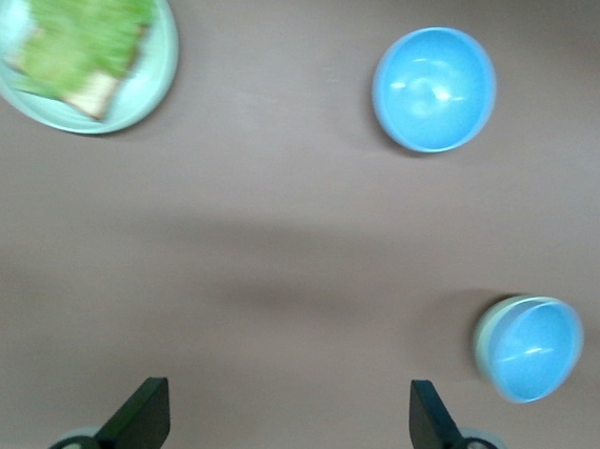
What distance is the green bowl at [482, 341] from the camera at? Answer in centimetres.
51.7 centimetres
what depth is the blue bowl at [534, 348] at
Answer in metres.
0.550 metres
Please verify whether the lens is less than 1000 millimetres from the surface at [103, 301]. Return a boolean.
true
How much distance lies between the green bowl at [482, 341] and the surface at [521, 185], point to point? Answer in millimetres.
213 millimetres
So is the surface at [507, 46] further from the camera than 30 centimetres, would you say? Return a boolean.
true
